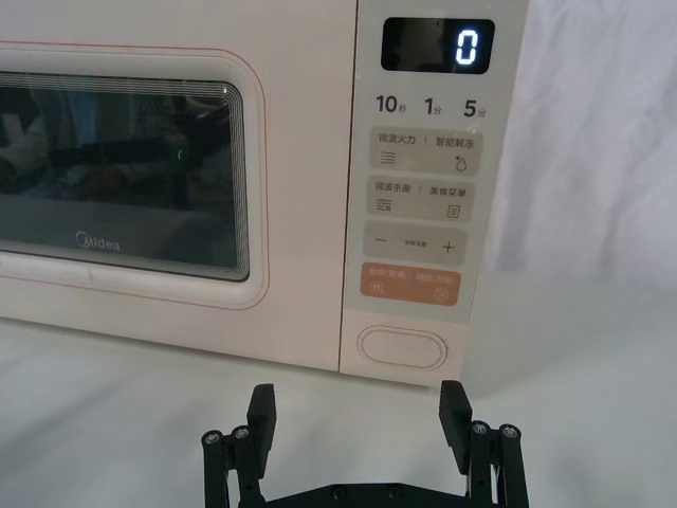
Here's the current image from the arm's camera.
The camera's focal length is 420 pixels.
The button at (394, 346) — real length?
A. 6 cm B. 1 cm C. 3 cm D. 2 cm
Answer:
A
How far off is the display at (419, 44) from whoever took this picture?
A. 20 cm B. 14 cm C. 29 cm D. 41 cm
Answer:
A
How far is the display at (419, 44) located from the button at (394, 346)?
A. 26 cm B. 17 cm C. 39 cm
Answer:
B
